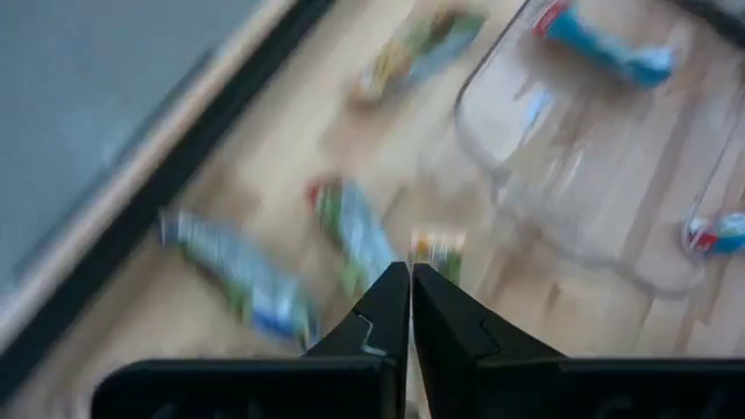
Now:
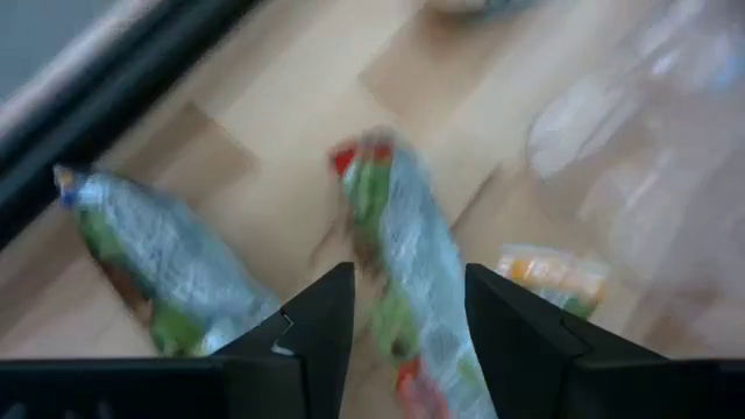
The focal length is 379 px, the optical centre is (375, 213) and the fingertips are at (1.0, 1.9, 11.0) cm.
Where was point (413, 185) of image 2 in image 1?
[355, 203]
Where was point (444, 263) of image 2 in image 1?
[377, 242]
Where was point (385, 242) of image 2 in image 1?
[345, 236]
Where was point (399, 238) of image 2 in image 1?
[351, 231]
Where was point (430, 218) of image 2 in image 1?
[368, 219]
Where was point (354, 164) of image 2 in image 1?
[320, 193]
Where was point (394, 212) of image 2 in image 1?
[346, 219]
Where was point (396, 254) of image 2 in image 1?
[351, 241]
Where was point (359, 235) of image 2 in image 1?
[328, 234]
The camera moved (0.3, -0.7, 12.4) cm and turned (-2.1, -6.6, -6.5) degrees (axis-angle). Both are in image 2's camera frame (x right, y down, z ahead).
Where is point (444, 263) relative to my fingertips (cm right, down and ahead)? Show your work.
Match in image 1: (377, 242)
Lens distortion: small
Without the rotation = (377, 242) rotated by (2.1, 6.6, 6.5) degrees = (418, 231)
Shift in y = 231 − 263 = -32 px
Pixels from centre = 231 − 213 = 18 px
Depth = (focal length × move down − pixels from centre × move ahead) / shift = (379 × (-0.7) − 18 × 12.4) / (-32) = (-265.3 − 223.2) / (-32) = -488.5 / (-32) = 15.3 cm
Right of the camera = (x − centre x) × depth / focal length = (444 − 375) × 15.3 / 379 = 2.8 cm
Down from the camera = (y − centre y) × depth / focal length = (263 − 213) × 15.3 / 379 = 2.0 cm
From the fingertips = (right, down, depth) − fingertips = (2.8, 2.0, 15.3) − (1.0, 1.9, 11.0) = (1.8, 0.1, 4.3) cm
If I closed now, would that point be between the fingertips? no
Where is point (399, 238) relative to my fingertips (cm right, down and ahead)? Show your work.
Match in image 1: (351, 231)
Lens distortion: small
Without the rotation = (351, 231) rotated by (2.1, 6.6, 6.5) degrees = (394, 217)
Shift in y = 217 − 238 = -21 px
Pixels from centre = 217 − 213 = 4 px
Depth = (focal length × move down − pixels from centre × move ahead) / shift = (379 × (-0.7) − 4 × 12.4) / (-21) = (-265.3 − 49.6) / (-21) = -314.9 / (-21) = 15.0 cm
Right of the camera = (x − centre x) × depth / focal length = (399 − 375) × 15.0 / 379 = 0.9 cm
Down from the camera = (y − centre y) × depth / focal length = (238 − 213) × 15.0 / 379 = 1.0 cm
From the fingertips = (right, down, depth) − fingertips = (0.9, 1.0, 15.0) − (1.0, 1.9, 11.0) = (-0.1, -0.9, 4.0) cm
If I closed now, would that point be between the fingertips? no
